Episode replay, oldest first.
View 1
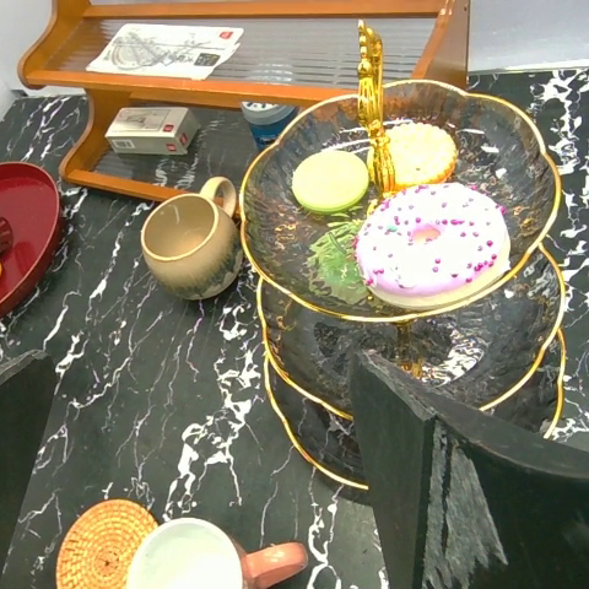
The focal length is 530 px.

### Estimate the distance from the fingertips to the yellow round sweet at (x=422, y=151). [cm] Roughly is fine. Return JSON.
{"value_cm": 21}

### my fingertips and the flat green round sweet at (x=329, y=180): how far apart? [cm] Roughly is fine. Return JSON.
{"value_cm": 19}

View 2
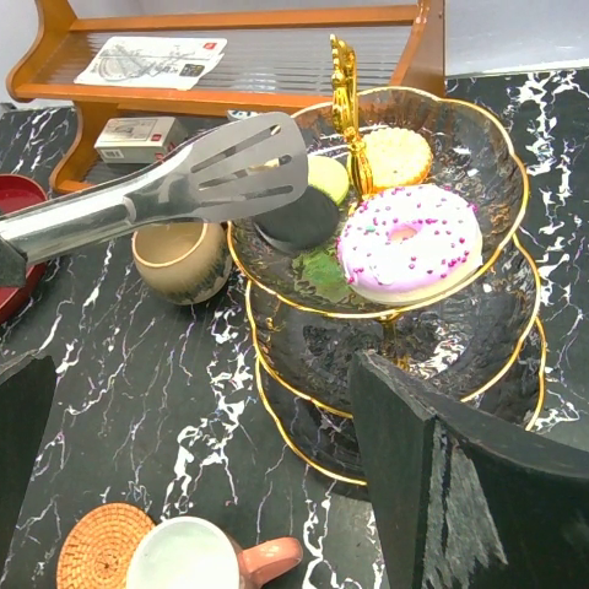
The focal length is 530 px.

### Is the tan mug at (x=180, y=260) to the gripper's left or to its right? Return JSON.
{"value": "left"}

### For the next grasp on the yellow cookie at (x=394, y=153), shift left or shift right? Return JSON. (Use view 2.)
{"value": "right"}

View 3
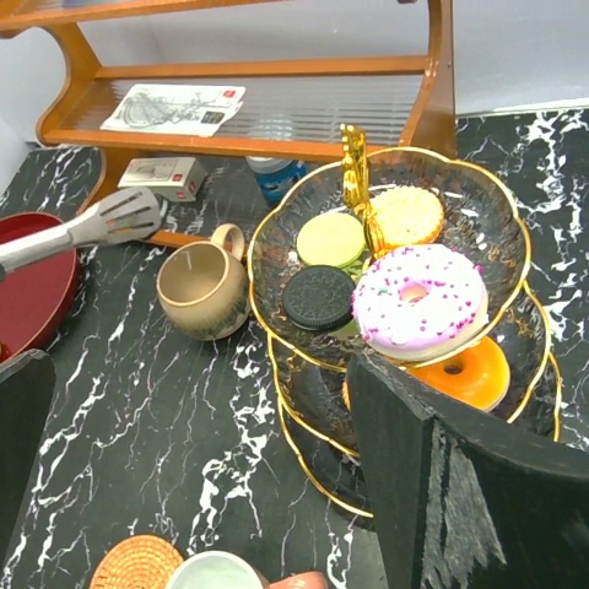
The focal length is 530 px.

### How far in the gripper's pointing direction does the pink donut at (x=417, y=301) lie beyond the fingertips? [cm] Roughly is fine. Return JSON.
{"value_cm": 9}

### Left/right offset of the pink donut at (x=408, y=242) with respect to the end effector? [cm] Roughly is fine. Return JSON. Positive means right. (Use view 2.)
{"right_cm": 9}

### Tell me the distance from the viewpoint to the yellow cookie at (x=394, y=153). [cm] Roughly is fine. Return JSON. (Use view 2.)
{"value_cm": 31}

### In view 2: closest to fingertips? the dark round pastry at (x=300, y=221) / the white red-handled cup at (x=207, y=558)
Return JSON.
{"value": "dark round pastry"}

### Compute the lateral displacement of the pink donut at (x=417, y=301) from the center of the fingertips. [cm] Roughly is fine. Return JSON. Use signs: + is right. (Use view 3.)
{"right_cm": 11}

